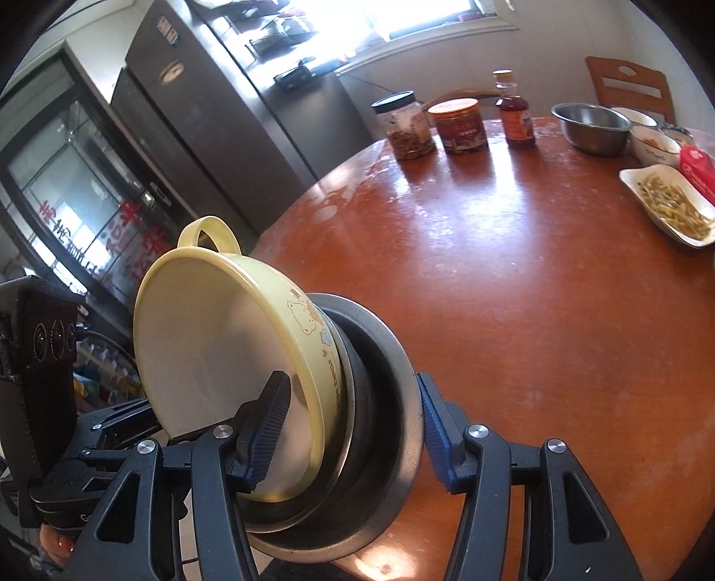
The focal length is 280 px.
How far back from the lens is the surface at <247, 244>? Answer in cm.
About 145.8 cm.
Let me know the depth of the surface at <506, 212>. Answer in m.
About 0.301 m.
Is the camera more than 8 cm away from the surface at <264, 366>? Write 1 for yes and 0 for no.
1
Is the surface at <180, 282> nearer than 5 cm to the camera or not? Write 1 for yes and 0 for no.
0
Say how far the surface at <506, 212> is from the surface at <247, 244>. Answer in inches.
About 56.1 in.
